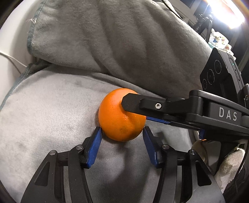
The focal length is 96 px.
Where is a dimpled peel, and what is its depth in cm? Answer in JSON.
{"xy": [120, 116], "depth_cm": 9.9}
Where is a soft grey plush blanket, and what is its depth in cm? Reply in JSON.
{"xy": [51, 109], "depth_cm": 11.4}
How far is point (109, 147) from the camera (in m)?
0.120
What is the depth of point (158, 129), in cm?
17.2
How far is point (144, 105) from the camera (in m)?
0.072
